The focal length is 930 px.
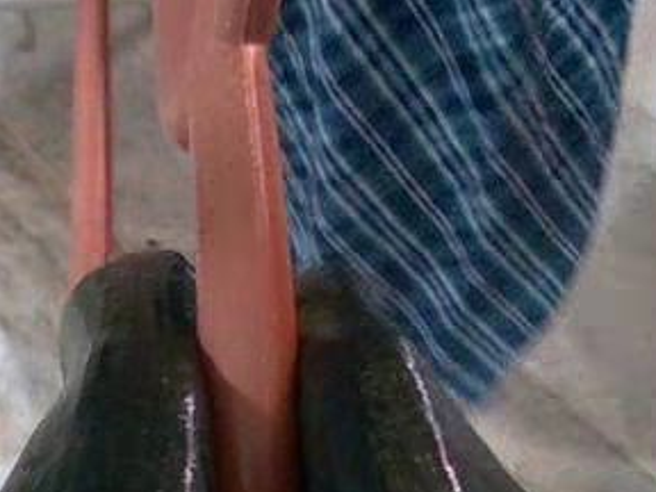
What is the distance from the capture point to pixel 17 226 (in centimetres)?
86.2

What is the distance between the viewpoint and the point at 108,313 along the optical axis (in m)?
0.074

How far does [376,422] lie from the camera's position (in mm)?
66

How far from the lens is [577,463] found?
74.9 centimetres

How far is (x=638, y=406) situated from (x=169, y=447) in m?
0.761

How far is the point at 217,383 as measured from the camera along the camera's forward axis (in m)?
0.071

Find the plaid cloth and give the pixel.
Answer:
(470, 17)

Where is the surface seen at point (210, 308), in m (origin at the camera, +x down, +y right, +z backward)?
(0.005, -0.010, -0.075)

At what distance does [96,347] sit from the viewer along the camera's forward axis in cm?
6.9

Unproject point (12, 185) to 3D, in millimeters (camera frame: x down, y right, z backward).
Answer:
(-60, -313, -883)

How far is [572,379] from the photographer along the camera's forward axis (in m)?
0.779

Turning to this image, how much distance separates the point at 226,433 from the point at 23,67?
0.959 metres

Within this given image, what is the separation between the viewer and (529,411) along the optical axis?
2.522 feet
